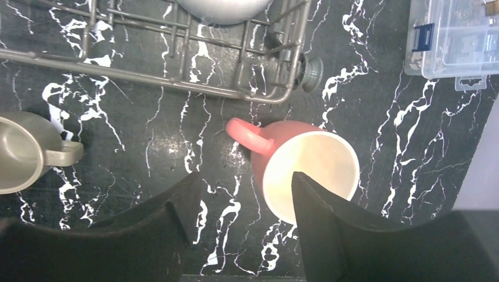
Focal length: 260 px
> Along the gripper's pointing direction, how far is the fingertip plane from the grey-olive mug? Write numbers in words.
five centimetres
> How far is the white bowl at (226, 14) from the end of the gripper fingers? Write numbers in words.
fifteen centimetres
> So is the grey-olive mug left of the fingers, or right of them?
left
